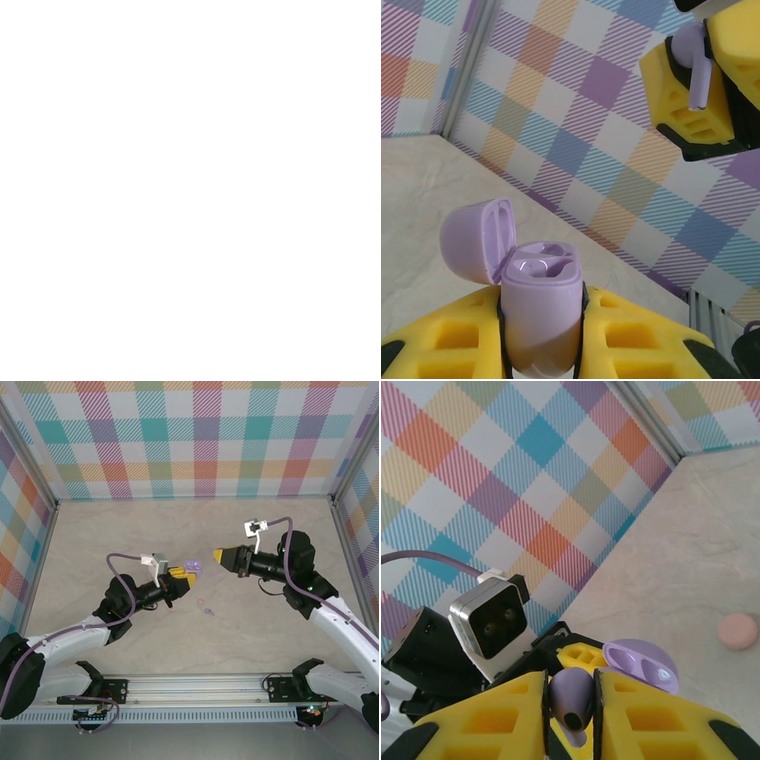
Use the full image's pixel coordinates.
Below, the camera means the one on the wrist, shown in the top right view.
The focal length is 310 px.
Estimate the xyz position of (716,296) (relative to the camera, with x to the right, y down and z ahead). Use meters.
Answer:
(0.316, 0.233, 0.701)

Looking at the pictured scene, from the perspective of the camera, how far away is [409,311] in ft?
1.070

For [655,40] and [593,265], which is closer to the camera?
[593,265]

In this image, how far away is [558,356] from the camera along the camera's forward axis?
0.070m

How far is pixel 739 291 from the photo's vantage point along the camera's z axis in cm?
68.4

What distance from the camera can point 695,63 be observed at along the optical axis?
11.1 centimetres

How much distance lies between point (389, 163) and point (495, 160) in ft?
1.006

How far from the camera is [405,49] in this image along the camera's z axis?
0.606m

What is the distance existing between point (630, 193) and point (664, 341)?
0.669 metres

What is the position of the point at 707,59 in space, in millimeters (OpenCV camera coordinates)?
(46, -44, 110)

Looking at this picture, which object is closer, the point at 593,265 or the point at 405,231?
the point at 405,231

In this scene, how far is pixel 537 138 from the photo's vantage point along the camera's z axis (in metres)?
0.773

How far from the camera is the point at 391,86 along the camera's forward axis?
2.034ft

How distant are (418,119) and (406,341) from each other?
0.794 m

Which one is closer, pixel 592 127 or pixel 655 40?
pixel 655 40

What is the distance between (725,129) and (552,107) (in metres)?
0.629

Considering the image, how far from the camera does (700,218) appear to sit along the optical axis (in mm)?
681
